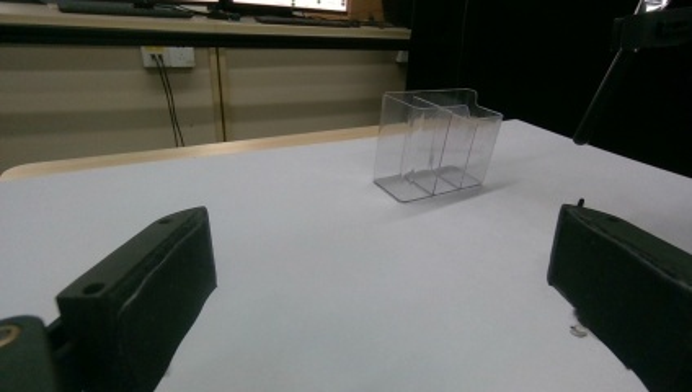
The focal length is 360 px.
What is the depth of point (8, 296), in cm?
22.1
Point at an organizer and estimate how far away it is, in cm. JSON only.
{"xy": [438, 142], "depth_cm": 34.9}
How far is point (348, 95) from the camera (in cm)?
175.1
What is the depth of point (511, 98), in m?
1.108
